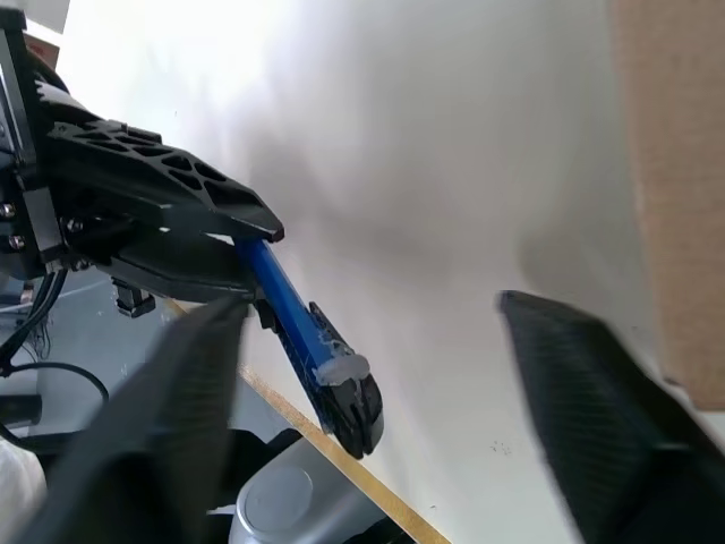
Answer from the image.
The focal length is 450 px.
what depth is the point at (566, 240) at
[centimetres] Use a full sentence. Relative to the camera, the point at (566, 240) sits at a depth of 11 cm.
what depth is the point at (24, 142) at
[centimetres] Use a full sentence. Relative to the camera, the point at (24, 142) sits at a depth of 12 cm.
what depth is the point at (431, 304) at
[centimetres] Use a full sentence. Relative to the camera, the point at (431, 304) sits at a depth of 14 cm.
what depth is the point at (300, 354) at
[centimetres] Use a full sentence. Relative to the camera, the point at (300, 354) sits at a depth of 11 cm.
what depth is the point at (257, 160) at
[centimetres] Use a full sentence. Relative to the camera, the point at (257, 160) sits at a depth of 21 cm.
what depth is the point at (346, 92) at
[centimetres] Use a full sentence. Relative to the camera, the point at (346, 92) sits at a depth of 17 cm.
